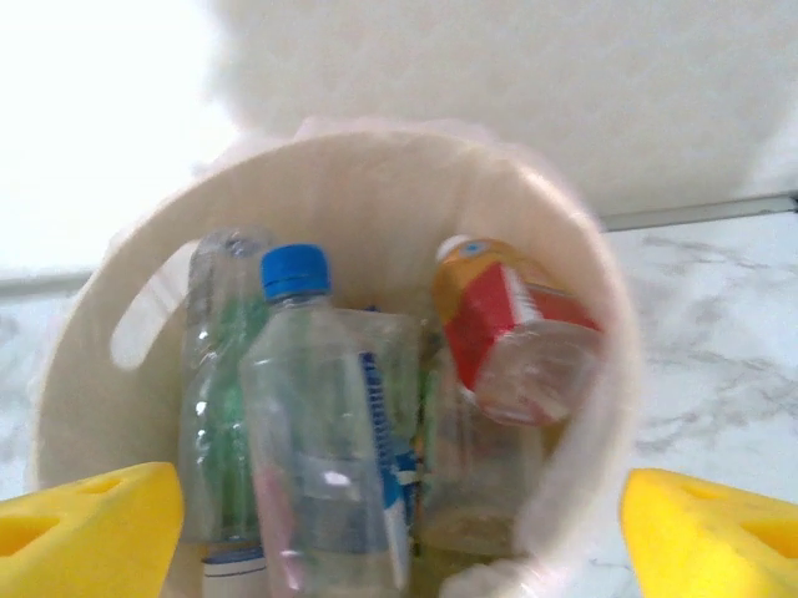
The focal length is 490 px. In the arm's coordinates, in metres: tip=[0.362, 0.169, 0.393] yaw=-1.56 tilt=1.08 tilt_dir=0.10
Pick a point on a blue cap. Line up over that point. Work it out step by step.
Blue cap: at (292, 268)
Spot straight below the gripper: (445, 568)
Error right in the image ≈ -0.060 m
Error up in the image ≈ 0.114 m
Image right, in the arm's axes = (cos(yaw), sin(yaw)) = (cos(-1.56), sin(-1.56)) = (0.011, -1.000)
Image up, in the arm's axes = (-sin(yaw), cos(yaw)) = (1.000, 0.011)
Move = error right · image right + error up · image up = -0.060 · (0.011, -1.000) + 0.114 · (1.000, 0.011) = (0.113, 0.061) m
Target = tip + move = (0.362, 0.169) + (0.113, 0.061) = (0.475, 0.230) m
Length of the move = √(0.113² + 0.061²) = 0.128 m
Lined up already (within 0.02 m)? 0.128 ≥ 0.02, so no
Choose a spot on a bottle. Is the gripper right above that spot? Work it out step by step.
Bottle: at (333, 535)
Spot straight below the gripper: (445, 568)
Error right in the image ≈ -0.043 m
Error up in the image ≈ 0.013 m
Image right, in the arm's axes = (cos(yaw), sin(yaw)) = (cos(-1.56), sin(-1.56)) = (0.011, -1.000)
Image up, in the arm's axes = (-sin(yaw), cos(yaw)) = (1.000, 0.011)
Move = error right · image right + error up · image up = -0.043 · (0.011, -1.000) + 0.013 · (1.000, 0.011) = (0.013, 0.043) m
Target = tip + move = (0.362, 0.169) + (0.013, 0.043) = (0.375, 0.212) m
Length of the move = √(0.013² + 0.043²) = 0.045 m
Lined up (within 0.02 m)? 0.045 ≥ 0.02, so no
